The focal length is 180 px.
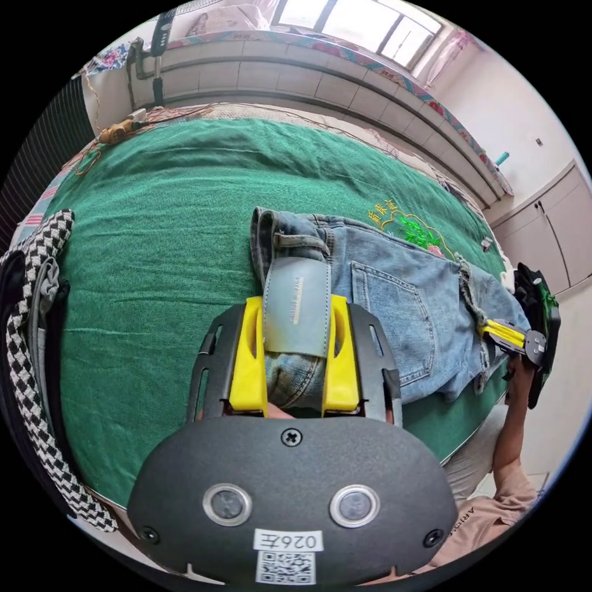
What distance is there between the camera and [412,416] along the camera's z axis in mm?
192

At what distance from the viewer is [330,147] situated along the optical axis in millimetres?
294

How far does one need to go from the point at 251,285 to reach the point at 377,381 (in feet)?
0.508

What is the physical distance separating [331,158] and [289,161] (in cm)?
9.1

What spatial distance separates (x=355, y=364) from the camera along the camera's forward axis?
76 millimetres

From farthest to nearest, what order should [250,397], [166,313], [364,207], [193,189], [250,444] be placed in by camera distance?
[364,207], [193,189], [166,313], [250,397], [250,444]

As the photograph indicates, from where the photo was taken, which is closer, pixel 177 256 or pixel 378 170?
pixel 177 256

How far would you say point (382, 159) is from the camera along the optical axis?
34.2 centimetres

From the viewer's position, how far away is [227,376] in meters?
0.069

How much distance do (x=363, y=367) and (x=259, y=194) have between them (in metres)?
0.249

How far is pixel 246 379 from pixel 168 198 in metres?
0.267

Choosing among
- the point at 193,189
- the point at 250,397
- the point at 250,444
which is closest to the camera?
the point at 250,444

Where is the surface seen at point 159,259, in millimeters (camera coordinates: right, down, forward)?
(-158, -43, 171)

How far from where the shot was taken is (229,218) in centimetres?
20.8

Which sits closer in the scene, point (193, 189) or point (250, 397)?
point (250, 397)

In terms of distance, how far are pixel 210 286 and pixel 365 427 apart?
0.597 ft

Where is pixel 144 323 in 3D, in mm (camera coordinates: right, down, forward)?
(-162, 28, 148)

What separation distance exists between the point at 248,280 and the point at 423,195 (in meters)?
0.482

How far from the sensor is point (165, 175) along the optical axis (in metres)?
0.210

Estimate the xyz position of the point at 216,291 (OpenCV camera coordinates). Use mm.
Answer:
(-84, -5, 178)

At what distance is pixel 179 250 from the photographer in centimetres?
18.0

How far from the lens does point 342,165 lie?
0.954 feet
